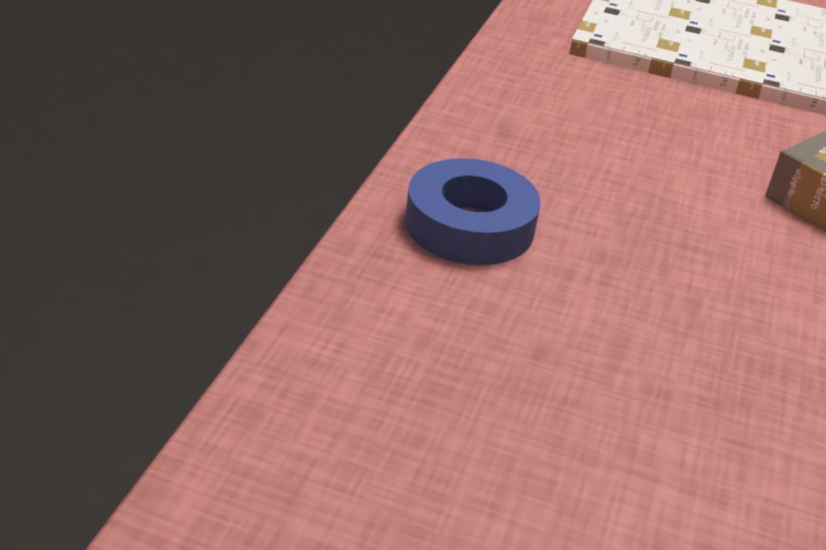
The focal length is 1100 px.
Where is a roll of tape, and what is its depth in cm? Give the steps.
Pixel: (471, 229)
Edges: (407, 200), (536, 222)
Span in pixels = √((536 − 407)² + (222 − 200)²) = 131 px
Actual span ≈ 6.2 cm
Depth = focal length × actual span / span in pixels = 1100 × 6.2 / 131 = 52.1 cm
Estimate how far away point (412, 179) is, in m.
0.53
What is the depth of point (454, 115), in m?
0.63
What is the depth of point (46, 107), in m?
1.95
